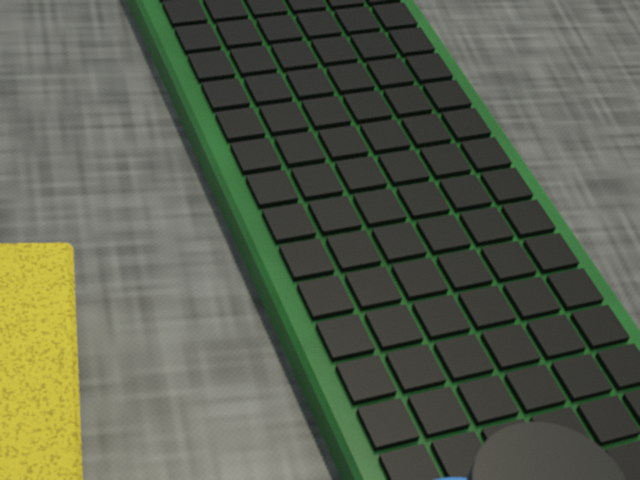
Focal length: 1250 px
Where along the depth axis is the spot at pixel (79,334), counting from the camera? About 0.440 meters.
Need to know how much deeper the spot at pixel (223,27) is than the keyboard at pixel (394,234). About 0.072 meters.
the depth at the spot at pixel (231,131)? About 0.500 meters.
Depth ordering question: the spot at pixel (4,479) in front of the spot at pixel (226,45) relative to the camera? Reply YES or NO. YES.
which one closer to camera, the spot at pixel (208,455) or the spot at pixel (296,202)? The spot at pixel (208,455).
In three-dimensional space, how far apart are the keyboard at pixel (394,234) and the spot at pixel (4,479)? About 0.178 meters.
